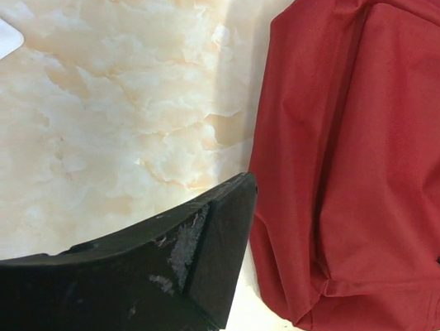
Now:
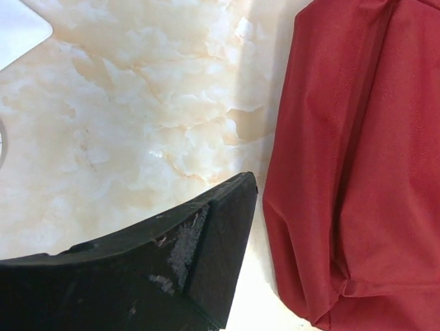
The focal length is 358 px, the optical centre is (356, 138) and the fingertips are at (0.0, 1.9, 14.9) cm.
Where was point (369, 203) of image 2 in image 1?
[348, 203]
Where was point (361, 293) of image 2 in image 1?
[343, 292]
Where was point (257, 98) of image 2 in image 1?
[236, 102]
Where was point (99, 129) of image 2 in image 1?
[75, 137]
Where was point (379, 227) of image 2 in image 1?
[358, 228]
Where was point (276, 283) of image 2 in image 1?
[258, 285]
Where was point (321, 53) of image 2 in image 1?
[297, 57]
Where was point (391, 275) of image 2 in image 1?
[372, 274]
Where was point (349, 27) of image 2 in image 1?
[324, 32]
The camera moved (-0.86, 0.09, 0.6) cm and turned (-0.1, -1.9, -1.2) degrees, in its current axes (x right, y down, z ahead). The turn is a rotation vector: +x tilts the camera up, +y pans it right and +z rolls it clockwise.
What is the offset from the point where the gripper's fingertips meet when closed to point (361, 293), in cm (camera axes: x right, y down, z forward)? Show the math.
Match in image 1: (343, 292)
Lens distortion: small
Corrected for the turn = (343, 292) rotated by (0.1, 1.9, 1.2) degrees = (352, 291)
Disparity in x = 352 − 361 = -9 px, too small to triangulate
Estimated depth ≈ 31.0 cm
Right of the camera = (x − centre x) × depth / focal length = (361 − 356) × 31.0 / 358 = 0.4 cm
Down from the camera = (y − centre y) × depth / focal length = (293 − 138) × 31.0 / 358 = 13.4 cm
Offset = (right, down, depth) − fingertips = (0.4, 13.4, 31.0) − (0.0, 1.9, 14.9) = (0.4, 11.5, 16.1) cm
Would the fingertips close on that exact spot? no
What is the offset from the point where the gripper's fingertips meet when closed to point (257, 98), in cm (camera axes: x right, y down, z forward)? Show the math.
Match in image 1: (236, 102)
Lens distortion: small
Corrected for the turn = (236, 102) rotated by (0.1, 1.9, 1.2) degrees = (250, 99)
Disparity in x = 250 − 257 = -7 px, too small to triangulate
Estimated depth ≈ 30.2 cm
Right of the camera = (x − centre x) × depth / focal length = (257 − 356) × 30.2 / 358 = -8.4 cm
Down from the camera = (y − centre y) × depth / focal length = (98 − 138) × 30.2 / 358 = -3.4 cm
Offset = (right, down, depth) − fingertips = (-8.4, -3.4, 30.2) − (0.0, 1.9, 14.9) = (-8.4, -5.3, 15.3) cm
Would the fingertips close on that exact spot? no
